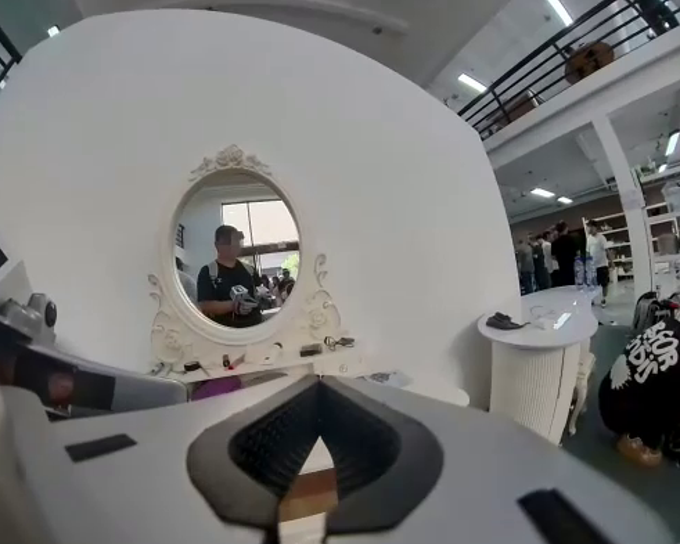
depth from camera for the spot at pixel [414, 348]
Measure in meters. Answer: The spot at pixel [414, 348] sits about 0.851 meters away.
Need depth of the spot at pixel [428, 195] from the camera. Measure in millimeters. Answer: Somewhere near 979 millimeters.
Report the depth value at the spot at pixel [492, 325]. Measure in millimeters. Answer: Estimated at 838 millimeters.
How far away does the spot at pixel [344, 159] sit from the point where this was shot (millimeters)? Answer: Around 817 millimeters.
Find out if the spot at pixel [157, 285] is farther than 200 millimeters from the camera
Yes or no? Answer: yes
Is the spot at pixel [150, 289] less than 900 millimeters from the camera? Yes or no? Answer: yes
